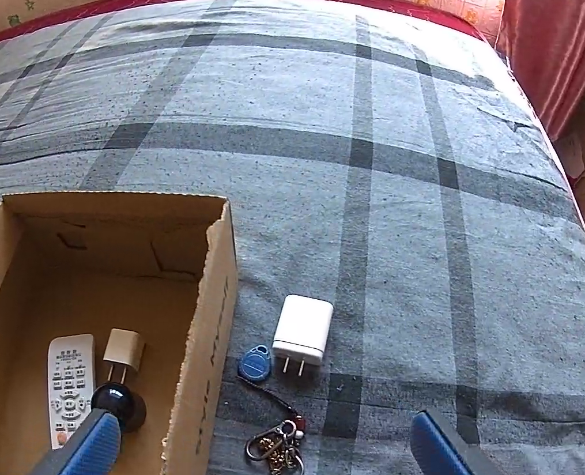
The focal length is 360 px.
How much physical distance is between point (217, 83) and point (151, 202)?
35.0cm

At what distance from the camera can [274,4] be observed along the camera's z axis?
2.247 feet

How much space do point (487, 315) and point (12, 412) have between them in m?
0.48

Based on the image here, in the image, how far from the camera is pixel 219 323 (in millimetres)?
241

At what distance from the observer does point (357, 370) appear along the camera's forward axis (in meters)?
0.28

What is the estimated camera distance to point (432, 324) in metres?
0.31

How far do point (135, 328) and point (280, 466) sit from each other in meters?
0.17

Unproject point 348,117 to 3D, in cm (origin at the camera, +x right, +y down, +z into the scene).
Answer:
(7.9, -16.9, 47.4)

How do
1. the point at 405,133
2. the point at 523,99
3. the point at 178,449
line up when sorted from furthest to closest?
the point at 523,99 → the point at 405,133 → the point at 178,449

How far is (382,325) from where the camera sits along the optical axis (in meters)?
0.30

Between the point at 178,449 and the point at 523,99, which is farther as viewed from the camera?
the point at 523,99

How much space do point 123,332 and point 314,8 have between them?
75.9cm

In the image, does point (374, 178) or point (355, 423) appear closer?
point (355, 423)

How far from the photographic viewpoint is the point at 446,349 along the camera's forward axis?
29.2 cm

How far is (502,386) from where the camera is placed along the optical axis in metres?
0.27

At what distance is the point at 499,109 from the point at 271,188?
46.1cm

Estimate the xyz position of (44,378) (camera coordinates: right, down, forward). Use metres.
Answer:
(-0.231, 0.120, 0.251)

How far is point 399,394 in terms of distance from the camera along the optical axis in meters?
0.27

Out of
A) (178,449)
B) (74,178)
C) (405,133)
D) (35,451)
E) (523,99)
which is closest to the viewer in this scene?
(178,449)

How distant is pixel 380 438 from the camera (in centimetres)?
24.4

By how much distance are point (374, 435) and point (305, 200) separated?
24.3 centimetres

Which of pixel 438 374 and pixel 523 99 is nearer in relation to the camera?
pixel 438 374

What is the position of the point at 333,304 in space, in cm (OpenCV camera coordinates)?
(3.8, 6.0, 31.5)
